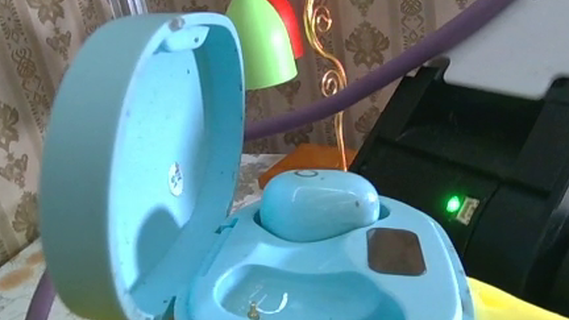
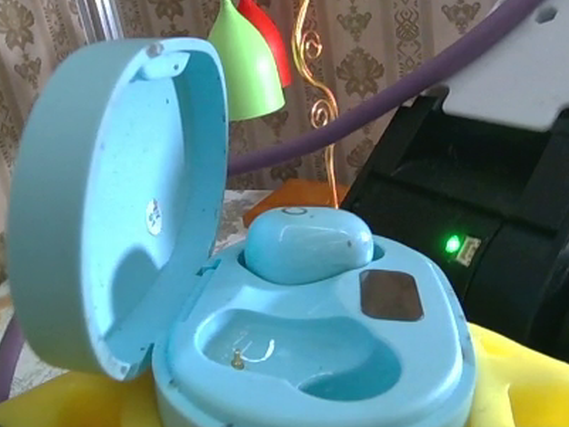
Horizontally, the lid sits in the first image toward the left.
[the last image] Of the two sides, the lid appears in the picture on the left.
